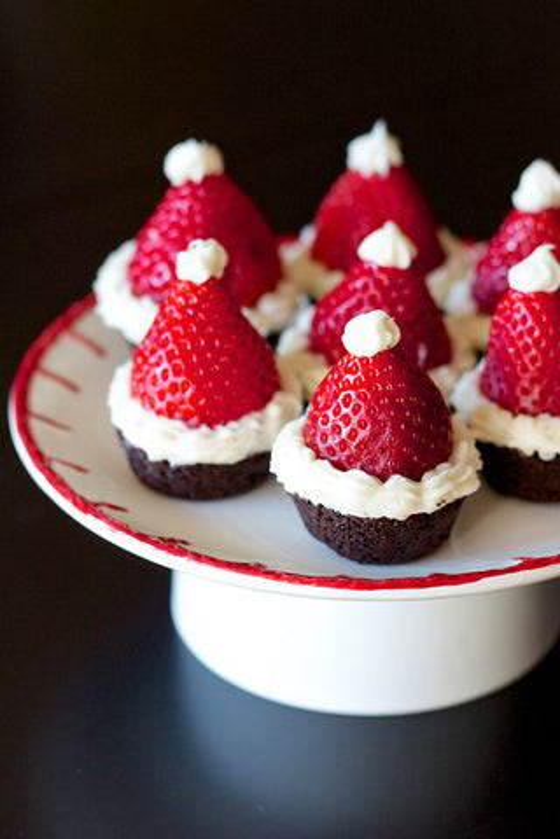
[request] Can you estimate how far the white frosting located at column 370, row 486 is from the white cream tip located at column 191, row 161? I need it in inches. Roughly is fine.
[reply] They're about 5 in apart.
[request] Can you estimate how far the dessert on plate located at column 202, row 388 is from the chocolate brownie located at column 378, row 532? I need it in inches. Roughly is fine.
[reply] They're about 2 in apart.
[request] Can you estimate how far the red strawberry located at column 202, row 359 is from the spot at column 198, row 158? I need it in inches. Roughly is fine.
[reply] They're about 3 in apart.
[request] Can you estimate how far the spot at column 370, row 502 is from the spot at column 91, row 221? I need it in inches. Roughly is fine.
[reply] They're about 11 in apart.
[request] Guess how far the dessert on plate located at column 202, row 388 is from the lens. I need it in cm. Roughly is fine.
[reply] Roughly 57 cm.
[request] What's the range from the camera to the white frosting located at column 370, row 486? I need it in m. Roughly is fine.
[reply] Somewhere near 0.54 m.
